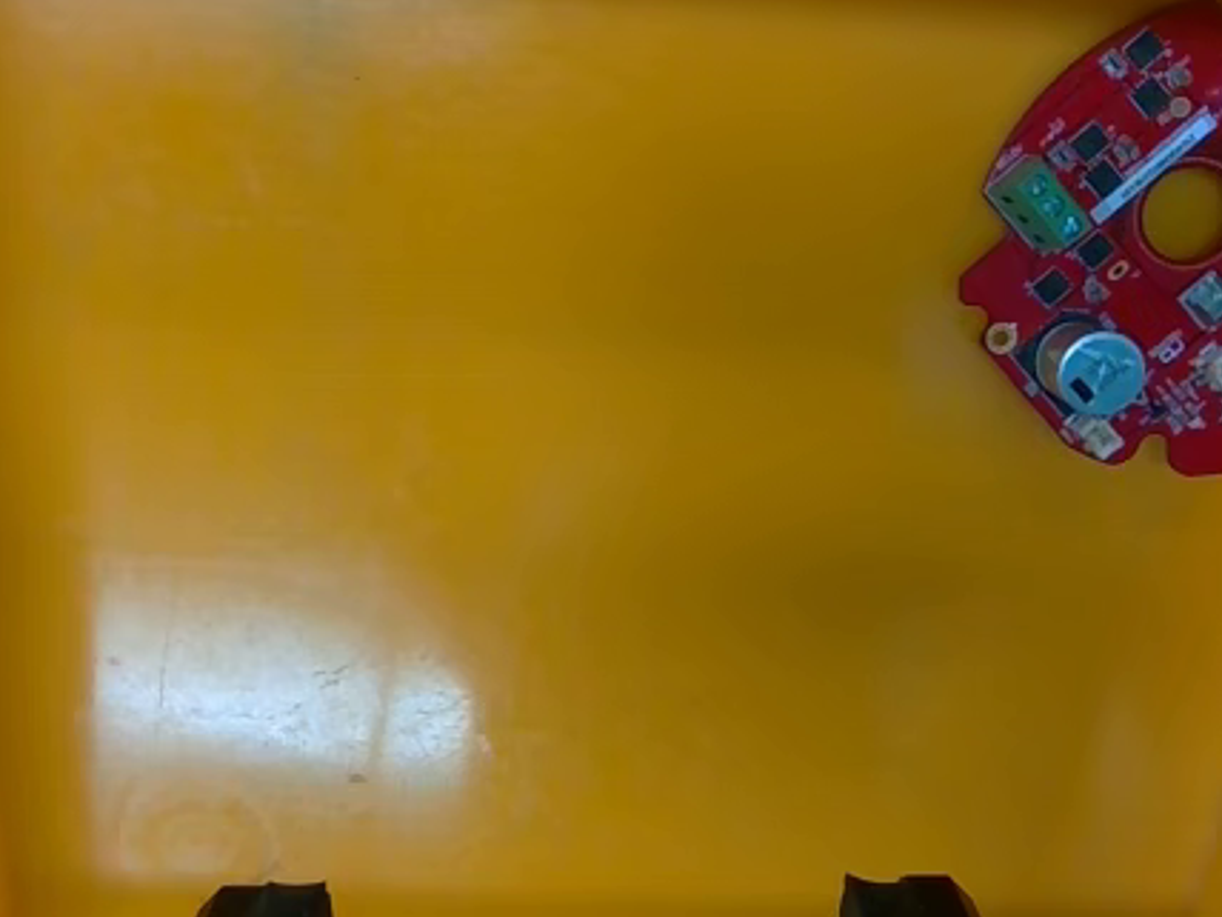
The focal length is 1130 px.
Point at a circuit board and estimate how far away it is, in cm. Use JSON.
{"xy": [1077, 295], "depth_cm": 22.0}
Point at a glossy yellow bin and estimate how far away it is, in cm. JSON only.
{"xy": [458, 195], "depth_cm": 21.7}
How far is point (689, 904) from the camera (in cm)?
28.2
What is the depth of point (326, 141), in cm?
21.3
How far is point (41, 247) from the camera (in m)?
0.219
